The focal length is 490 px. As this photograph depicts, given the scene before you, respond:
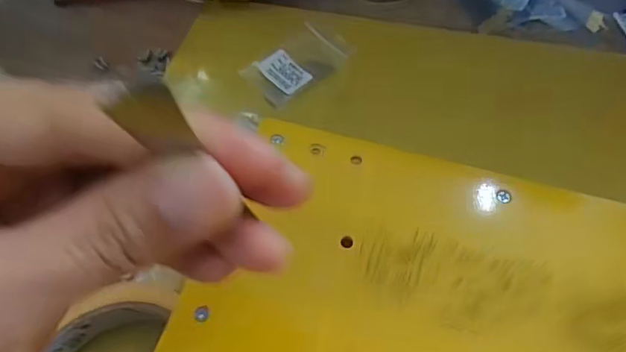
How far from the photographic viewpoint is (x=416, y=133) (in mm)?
272

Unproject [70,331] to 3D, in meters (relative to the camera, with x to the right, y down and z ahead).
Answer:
(-0.104, 0.066, 0.209)

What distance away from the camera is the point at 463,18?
0.32 metres

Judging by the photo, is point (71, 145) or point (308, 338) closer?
point (71, 145)

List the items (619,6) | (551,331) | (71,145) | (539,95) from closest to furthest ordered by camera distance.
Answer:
(71,145) → (551,331) → (539,95) → (619,6)

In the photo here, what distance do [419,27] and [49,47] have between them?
0.24m

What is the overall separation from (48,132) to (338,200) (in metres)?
0.12

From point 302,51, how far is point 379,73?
5.1 centimetres

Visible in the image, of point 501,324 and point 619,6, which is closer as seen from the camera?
point 501,324

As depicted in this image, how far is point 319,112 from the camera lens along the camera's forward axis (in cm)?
27.4

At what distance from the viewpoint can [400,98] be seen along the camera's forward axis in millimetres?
286

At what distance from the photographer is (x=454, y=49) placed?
307 mm

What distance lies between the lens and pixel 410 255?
178mm

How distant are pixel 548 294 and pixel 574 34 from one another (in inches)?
8.17

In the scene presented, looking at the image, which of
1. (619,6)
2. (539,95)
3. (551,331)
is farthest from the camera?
(619,6)

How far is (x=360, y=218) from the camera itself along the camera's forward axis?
7.39 inches

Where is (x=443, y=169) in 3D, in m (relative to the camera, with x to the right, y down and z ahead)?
(0.053, -0.003, 0.200)

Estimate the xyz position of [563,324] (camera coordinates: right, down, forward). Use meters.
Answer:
(0.083, 0.049, 0.162)

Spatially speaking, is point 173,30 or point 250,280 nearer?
point 250,280

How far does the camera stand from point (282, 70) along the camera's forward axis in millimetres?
299

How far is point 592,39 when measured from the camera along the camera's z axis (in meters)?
0.30

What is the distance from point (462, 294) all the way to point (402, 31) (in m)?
0.20

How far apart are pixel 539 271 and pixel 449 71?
0.16 metres
